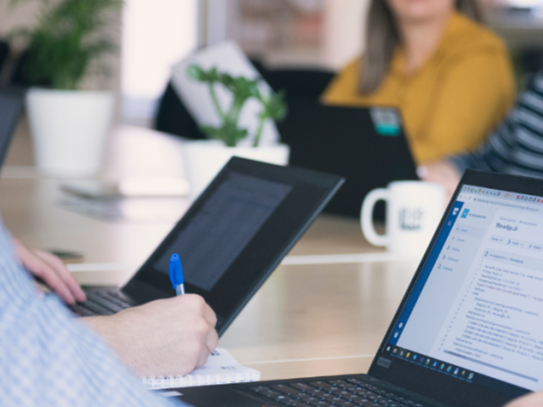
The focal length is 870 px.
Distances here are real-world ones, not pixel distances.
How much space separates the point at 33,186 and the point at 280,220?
1.38 metres

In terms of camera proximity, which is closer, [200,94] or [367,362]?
[367,362]

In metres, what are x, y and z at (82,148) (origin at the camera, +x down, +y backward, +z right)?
(-0.15, -2.43, -0.52)

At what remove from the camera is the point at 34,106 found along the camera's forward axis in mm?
2361

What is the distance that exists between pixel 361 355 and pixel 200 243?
0.27m

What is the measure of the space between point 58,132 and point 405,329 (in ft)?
5.91

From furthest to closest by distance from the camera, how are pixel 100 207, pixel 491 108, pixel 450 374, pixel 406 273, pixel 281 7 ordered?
pixel 281 7, pixel 491 108, pixel 100 207, pixel 406 273, pixel 450 374

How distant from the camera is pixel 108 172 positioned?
247cm

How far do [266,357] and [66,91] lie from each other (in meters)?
1.62

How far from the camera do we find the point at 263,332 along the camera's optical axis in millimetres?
1026

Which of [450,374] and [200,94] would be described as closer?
[450,374]

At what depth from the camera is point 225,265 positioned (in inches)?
39.9

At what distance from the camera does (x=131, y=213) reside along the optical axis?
73.0 inches

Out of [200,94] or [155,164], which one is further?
[155,164]

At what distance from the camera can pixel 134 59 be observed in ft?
25.6

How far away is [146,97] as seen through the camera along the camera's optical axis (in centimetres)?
795

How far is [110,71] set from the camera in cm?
280

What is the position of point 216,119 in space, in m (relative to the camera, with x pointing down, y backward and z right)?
(-0.22, -2.28, -0.14)

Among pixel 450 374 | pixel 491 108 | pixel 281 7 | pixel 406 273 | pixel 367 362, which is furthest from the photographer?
pixel 281 7

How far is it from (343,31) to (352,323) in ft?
19.0

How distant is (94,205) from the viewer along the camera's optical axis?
196 cm

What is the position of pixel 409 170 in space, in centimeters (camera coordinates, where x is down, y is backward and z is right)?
(-6, -168, 27)

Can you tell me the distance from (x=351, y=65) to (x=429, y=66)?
1.08 ft
